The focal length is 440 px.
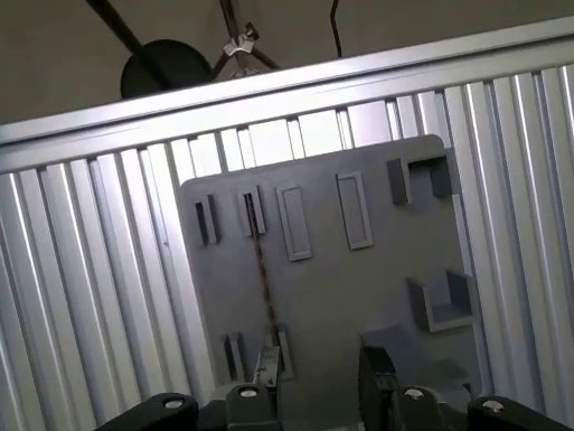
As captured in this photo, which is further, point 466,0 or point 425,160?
point 466,0

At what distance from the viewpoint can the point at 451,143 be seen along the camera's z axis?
353 millimetres

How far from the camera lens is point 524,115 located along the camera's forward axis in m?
0.352

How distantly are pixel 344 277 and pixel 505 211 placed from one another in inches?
5.57

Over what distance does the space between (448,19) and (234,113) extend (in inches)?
39.77

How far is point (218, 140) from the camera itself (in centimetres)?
34.6

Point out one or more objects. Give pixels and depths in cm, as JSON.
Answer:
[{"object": "gray holder", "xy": [375, 291], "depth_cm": 34.4}]

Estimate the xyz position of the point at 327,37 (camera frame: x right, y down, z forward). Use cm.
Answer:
(10.2, -44.9, 112.6)

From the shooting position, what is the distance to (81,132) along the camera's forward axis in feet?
1.128

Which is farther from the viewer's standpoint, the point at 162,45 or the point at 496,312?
the point at 162,45

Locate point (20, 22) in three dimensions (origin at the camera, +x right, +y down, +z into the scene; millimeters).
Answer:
(-659, -476, 1093)

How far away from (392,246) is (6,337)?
313mm

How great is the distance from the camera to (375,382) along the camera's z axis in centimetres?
12.3

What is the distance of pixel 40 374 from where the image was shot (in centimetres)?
34.6

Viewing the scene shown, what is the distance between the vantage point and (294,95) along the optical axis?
346 millimetres

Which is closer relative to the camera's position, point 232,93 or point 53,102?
point 232,93

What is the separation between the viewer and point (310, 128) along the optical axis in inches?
13.65

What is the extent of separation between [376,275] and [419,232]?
1.87 inches
